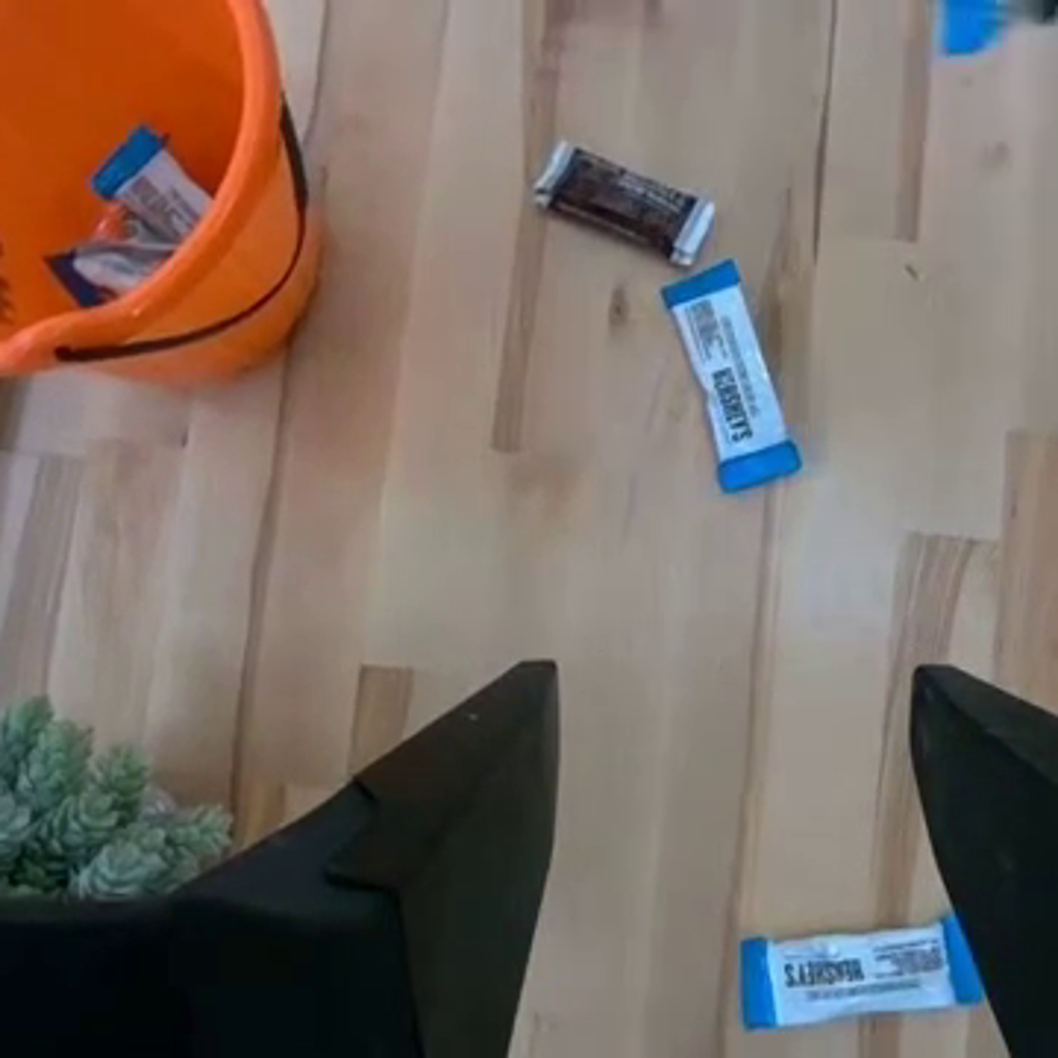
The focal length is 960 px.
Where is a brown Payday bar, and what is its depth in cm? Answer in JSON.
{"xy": [589, 189], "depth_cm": 41.6}
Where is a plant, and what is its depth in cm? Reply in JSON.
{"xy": [13, 812], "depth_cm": 29.1}
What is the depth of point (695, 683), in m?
0.401
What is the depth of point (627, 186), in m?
0.416
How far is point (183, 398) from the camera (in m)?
0.415
